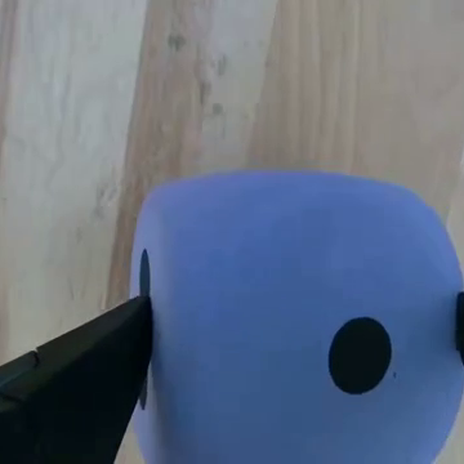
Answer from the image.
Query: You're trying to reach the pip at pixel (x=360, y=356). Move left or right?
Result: Right.
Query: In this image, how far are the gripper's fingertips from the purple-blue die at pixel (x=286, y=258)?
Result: 0.023 m.
